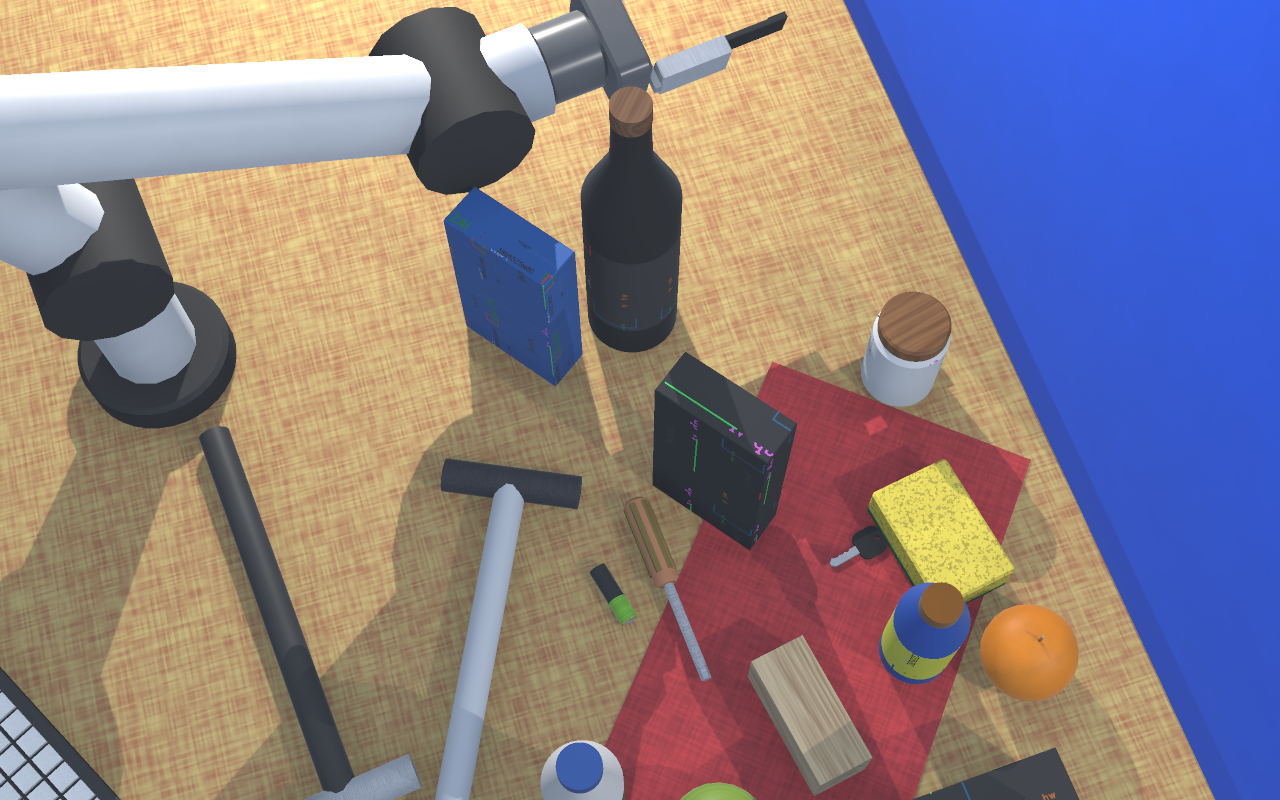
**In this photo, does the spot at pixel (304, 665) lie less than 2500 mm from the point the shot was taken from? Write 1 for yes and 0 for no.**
1

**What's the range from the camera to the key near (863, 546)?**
1216 mm or so.

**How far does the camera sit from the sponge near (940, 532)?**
Approximately 1189 mm.

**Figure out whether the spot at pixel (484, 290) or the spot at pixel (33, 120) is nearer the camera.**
That's the spot at pixel (33, 120).

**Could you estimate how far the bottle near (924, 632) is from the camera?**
It's 1086 mm away.

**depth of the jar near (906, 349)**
Its depth is about 1183 mm.

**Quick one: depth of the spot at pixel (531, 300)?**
That's 1159 mm.

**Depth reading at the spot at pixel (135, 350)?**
1188 mm from the camera.

